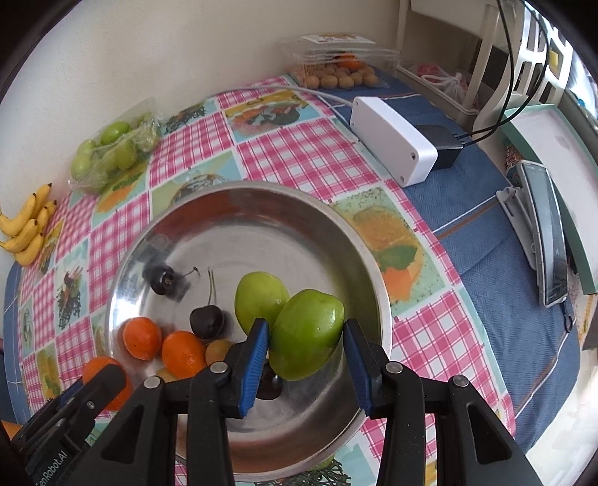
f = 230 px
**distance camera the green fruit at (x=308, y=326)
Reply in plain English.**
Estimated at 4.2 in.

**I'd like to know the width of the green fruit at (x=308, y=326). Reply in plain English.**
My estimate is 1.3 in.

